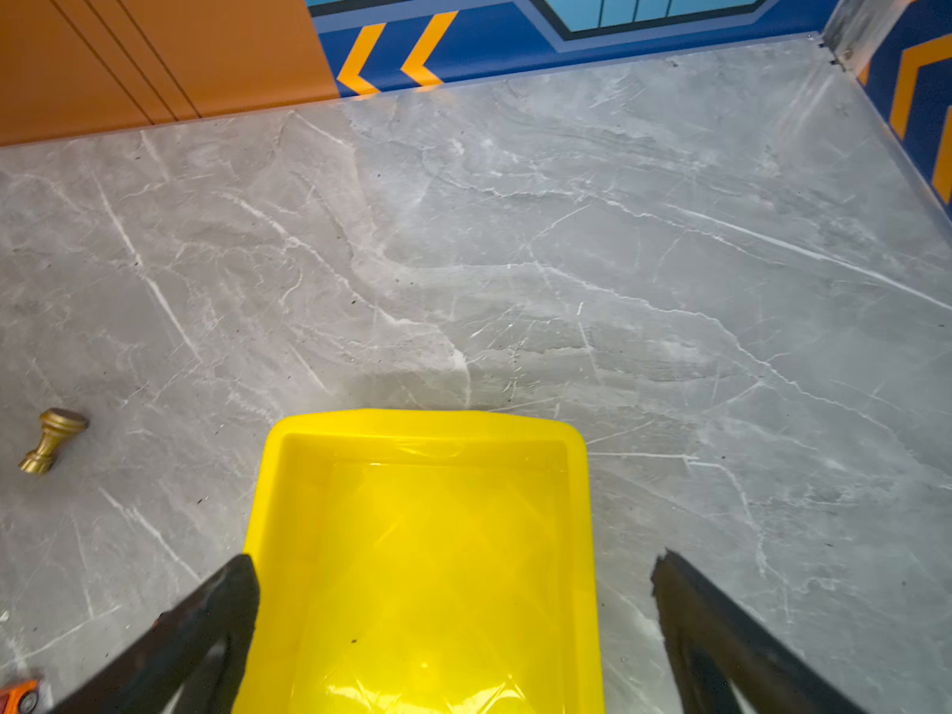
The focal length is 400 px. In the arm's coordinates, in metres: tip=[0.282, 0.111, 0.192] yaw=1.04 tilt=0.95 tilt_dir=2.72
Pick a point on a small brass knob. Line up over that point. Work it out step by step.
Small brass knob: pixel (61, 422)
Spot straight below the gripper: (497, 568)
Error right in the picture ≈ -0.357 m
Error up in the picture ≈ 0.104 m
Picture right, in the arm's axes = (cos(yaw), sin(yaw)) = (cos(1.04), sin(1.04)) = (0.506, 0.862)
Picture up, in the arm's axes = (-sin(yaw), cos(yaw)) = (-0.862, 0.506)
Move = error right × picture right + error up × picture up = -0.357 × (0.506, 0.862) + 0.104 × (-0.862, 0.506) = (-0.270, -0.255) m
Target = tip + move = (0.282, 0.111) + (-0.270, -0.255) = (0.012, -0.144) m
Length of the move = √((-0.270)² + (-0.255)²) = 0.371 m
Lined up before the move (within 0.02 m)? 0.371 ≥ 0.02, so no
